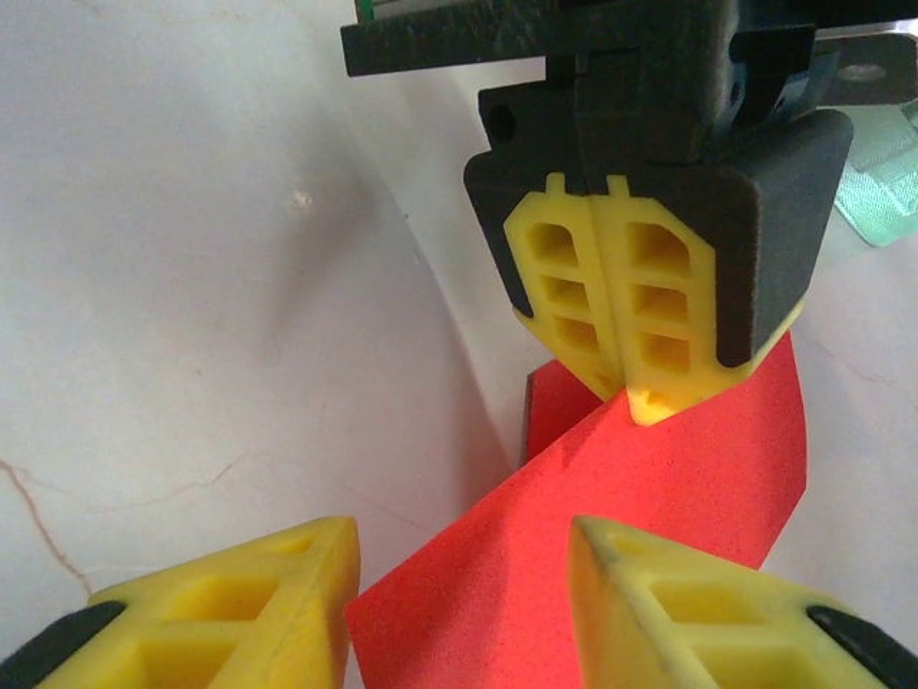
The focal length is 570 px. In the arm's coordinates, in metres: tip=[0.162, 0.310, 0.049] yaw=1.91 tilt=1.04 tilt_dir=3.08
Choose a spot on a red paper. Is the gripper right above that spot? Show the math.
Red paper: pixel (709, 467)
Spot straight below the gripper: (365, 561)
Gap right in the image ~ 0.100 m
Gap up in the image ~ 0.031 m
Image right, in the arm's axes = (cos(yaw), sin(yaw)) = (cos(1.91), sin(1.91)) = (-0.333, 0.943)
Image up, in the arm's axes = (-sin(yaw), cos(yaw)) = (-0.943, -0.333)
Move = gap right * image right + gap up * image up = 0.100 * (-0.333, 0.943) + 0.031 * (-0.943, -0.333) = (-0.063, 0.084) m
Goal = tip + move = (0.162, 0.310) + (-0.063, 0.084) = (0.099, 0.394) m
Distance to move = sqrt((-0.063)**2 + 0.084**2) = 0.105 m
Lined up (within 0.02 m)? 0.105 >= 0.02, so no
